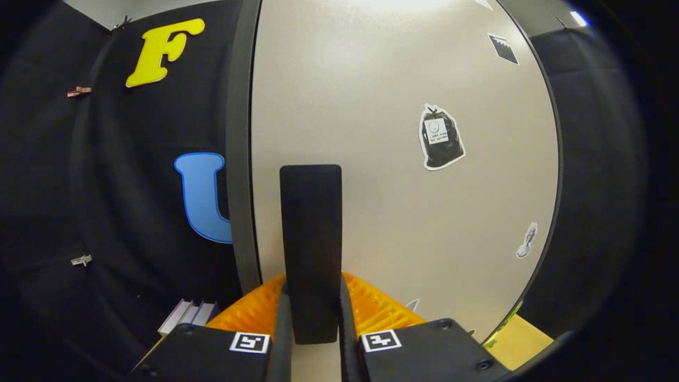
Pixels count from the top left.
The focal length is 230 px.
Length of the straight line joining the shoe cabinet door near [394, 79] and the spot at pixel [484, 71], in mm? Roughly 108 millimeters
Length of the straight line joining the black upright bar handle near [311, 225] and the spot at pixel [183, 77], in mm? Roughly 705 millimeters
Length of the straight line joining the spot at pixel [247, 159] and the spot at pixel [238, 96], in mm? Roughly 51 millimeters
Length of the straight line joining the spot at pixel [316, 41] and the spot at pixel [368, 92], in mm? Roughly 59 millimeters
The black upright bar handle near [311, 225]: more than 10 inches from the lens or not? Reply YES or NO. NO
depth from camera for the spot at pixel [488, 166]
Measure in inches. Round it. Roughly 7 inches
